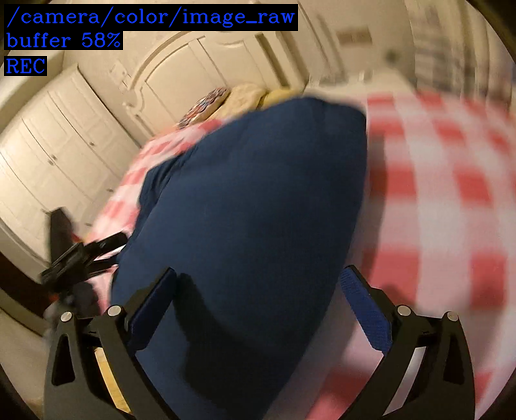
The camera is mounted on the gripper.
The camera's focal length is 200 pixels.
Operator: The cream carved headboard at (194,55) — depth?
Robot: 880 mm
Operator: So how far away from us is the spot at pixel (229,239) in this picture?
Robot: 121 mm
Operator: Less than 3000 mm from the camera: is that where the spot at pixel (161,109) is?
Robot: yes
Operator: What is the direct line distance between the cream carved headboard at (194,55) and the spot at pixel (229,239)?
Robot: 1296 mm
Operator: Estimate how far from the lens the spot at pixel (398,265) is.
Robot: 142 mm
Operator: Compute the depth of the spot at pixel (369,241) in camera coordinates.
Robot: 170 mm
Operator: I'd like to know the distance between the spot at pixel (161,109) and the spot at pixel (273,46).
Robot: 1069 mm
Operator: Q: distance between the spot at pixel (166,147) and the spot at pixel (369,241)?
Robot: 536 mm
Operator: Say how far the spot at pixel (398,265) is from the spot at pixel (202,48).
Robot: 1308 mm
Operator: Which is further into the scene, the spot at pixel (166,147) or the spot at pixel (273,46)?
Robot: the spot at pixel (273,46)
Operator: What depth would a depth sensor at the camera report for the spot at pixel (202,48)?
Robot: 831 mm
